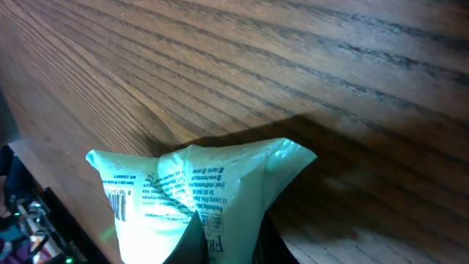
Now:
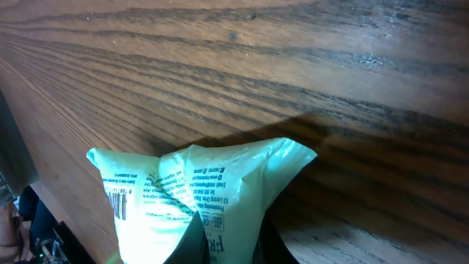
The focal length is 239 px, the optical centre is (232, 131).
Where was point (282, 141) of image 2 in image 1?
moved
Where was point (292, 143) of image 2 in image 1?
moved
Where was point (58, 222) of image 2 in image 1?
[43, 187]
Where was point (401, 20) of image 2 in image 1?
out of view
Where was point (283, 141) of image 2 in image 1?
moved
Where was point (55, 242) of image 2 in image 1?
[38, 208]
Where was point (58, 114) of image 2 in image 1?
[62, 57]
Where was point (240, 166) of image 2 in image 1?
moved
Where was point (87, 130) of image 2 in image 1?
[111, 84]
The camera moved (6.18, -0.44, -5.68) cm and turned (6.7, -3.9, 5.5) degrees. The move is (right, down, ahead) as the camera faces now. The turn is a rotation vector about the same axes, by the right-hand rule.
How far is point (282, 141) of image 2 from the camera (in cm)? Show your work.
Same point in image 1: it moved, so can't triangulate
Estimated depth ≈ 7.7 cm
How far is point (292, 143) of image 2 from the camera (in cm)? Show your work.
Same point in image 1: it moved, so can't triangulate
Estimated depth ≈ 7.6 cm
